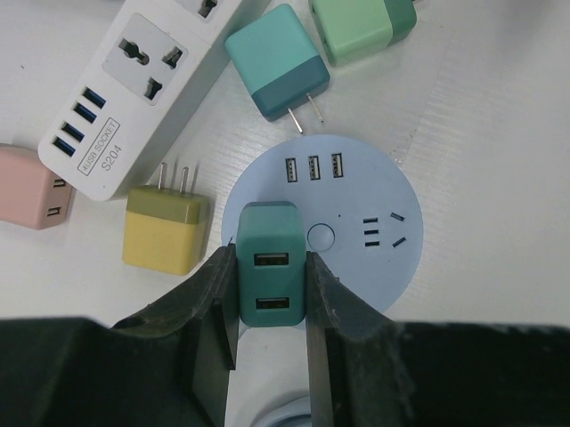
Check: the round blue socket hub near (356, 231) nearer than 10 centimetres to camera? Reply YES or NO. NO
Give me the depth of the green plug near (361, 27). I need it in centimeters. 17.2 centimetres
Need to know the nearer one: the two-tone teal plug near (278, 62) or pixel (206, 185). the two-tone teal plug near (278, 62)
Give the depth of the white power strip near (134, 89) relative to the camera. I need it in centimeters. 17.7 centimetres
Check whether the distance from the camera to the pink block near (27, 187) is below 35 centimetres. Reply YES or NO. YES
How far is pixel (325, 94) from me, looking through this camera, in centimeters? 20.2 centimetres
What's the z-distance of the yellow plug near (165, 229) from the camera, in centimeters? 19.1 centimetres
